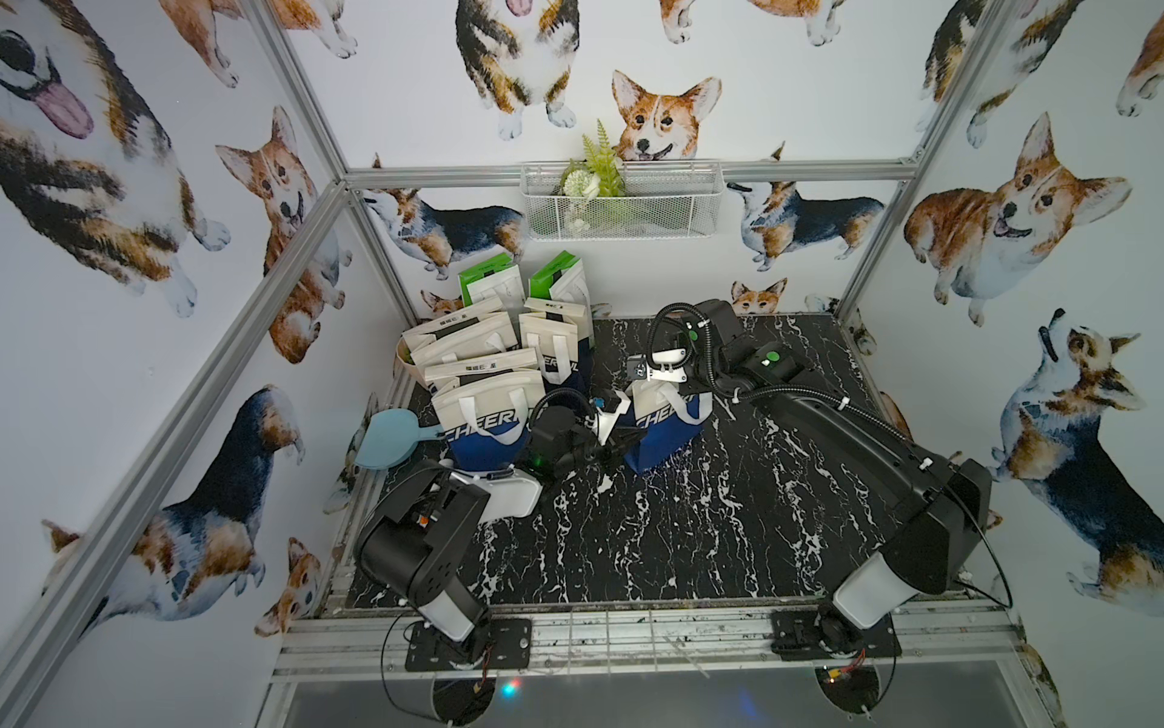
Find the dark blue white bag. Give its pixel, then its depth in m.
(548, 329), 0.867 m
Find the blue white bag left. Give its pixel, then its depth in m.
(488, 329), 0.881 m
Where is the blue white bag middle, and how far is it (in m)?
(484, 408), 0.824 m
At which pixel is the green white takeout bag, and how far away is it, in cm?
(498, 279), 96.5 cm
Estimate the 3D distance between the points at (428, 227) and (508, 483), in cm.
71.0
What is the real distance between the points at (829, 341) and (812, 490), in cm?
44.4
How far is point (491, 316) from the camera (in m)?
0.874
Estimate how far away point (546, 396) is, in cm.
69.0
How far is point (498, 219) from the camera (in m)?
1.042
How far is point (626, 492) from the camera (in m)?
0.926
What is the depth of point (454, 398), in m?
0.777
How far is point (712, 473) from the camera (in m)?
0.953
